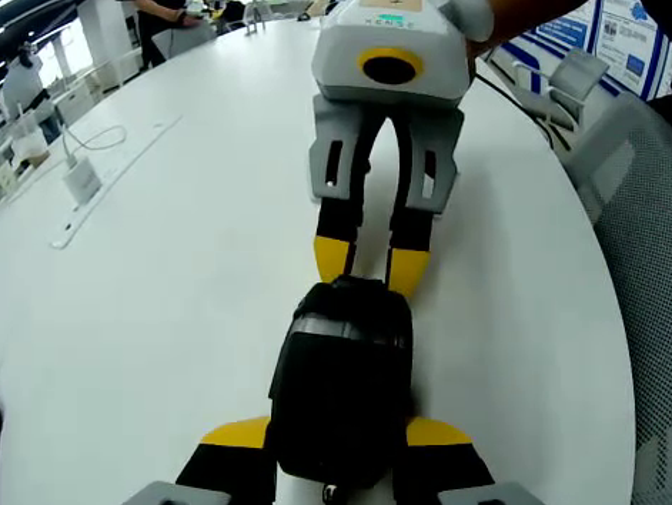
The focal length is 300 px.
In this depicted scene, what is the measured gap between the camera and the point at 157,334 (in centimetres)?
18.9

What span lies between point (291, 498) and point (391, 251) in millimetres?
151

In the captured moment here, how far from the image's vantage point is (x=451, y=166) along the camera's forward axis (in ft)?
0.533

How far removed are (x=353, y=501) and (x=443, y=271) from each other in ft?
0.548

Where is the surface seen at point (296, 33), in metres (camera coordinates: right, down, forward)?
(-0.160, -0.868, 0.953)

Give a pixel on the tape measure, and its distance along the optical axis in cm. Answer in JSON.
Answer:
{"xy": [344, 375], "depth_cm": 8.5}

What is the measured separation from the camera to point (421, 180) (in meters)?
0.165

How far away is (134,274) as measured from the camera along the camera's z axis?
225 mm

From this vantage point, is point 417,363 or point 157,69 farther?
point 157,69

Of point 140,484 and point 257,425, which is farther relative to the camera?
point 140,484

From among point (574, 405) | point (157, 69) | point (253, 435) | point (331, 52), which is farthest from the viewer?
point (157, 69)

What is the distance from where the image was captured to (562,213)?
25.6cm

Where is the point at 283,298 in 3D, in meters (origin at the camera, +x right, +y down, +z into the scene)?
(-0.037, 0.032, 0.205)

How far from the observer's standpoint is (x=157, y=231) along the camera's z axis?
0.257m

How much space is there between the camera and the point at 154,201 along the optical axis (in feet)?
0.947

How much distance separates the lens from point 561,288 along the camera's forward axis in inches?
7.84

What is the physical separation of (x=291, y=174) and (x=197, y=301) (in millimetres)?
156

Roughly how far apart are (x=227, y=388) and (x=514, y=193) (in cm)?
31.4
